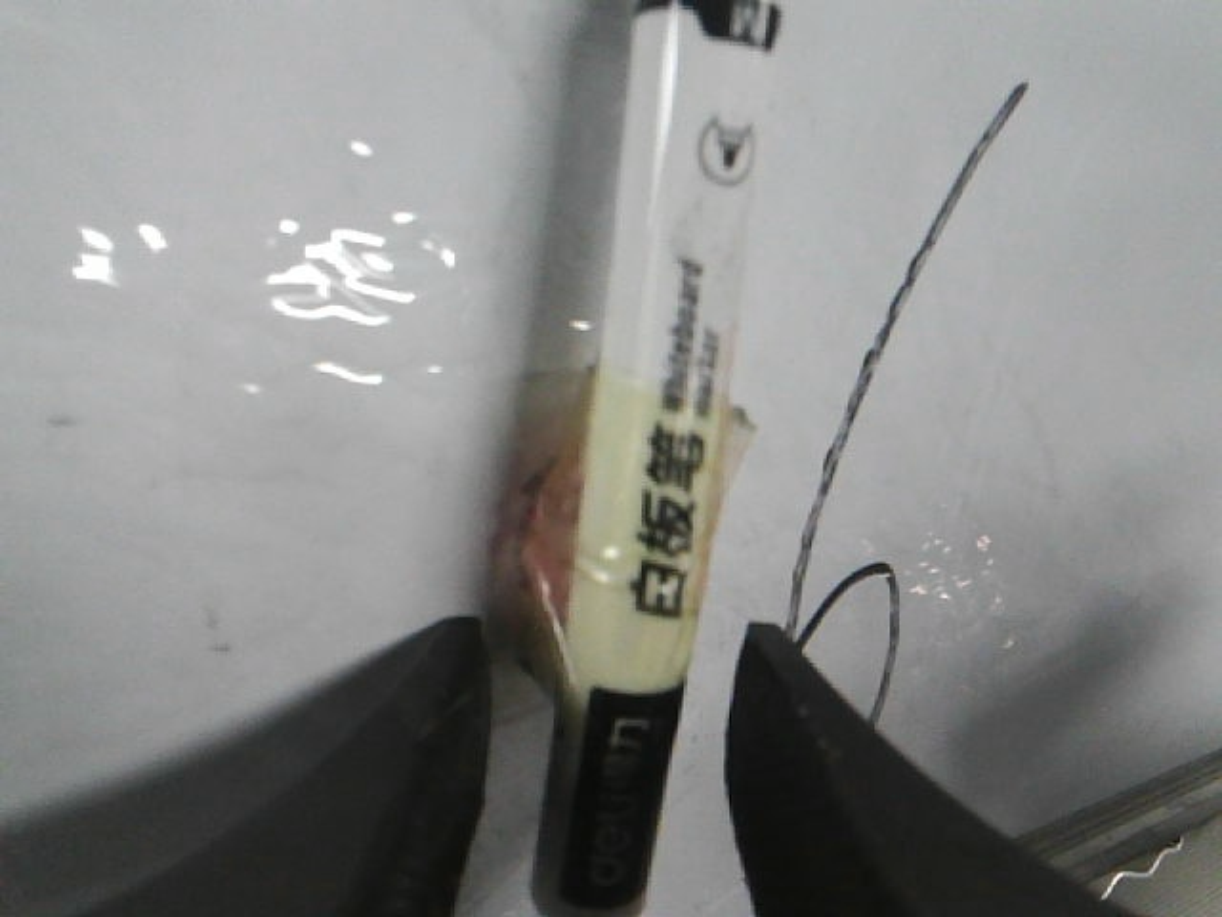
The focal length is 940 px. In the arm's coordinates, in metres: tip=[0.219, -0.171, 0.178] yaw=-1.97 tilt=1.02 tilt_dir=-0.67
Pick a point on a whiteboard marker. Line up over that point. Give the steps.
Whiteboard marker: at (661, 497)
Going straight down, the gripper lands at: (608, 688)
Gap right in the picture ≈ -0.006 m (as if seen from straight overhead; perspective puts the point's pixel right of the landing spot)
Gap up in the picture ≈ 0.013 m
Picture right, in the arm's axes = (cos(yaw), sin(yaw)) = (cos(-1.97), sin(-1.97)) = (-0.389, -0.921)
Picture up, in the arm's axes = (-sin(yaw), cos(yaw)) = (0.921, -0.389)
Move = gap right * picture right + gap up * picture up = -0.006 * (-0.389, -0.921) + 0.013 * (0.921, -0.389) = (0.014, 0.000) m
Target = tip + move = (0.219, -0.171) + (0.014, 0.000) = (0.233, -0.171) m
Distance to move = sqrt(0.014^2 + 0.000^2) = 0.014 m
Lined up to begin with (within 0.02 m)? 0.014 < 0.02, so yes
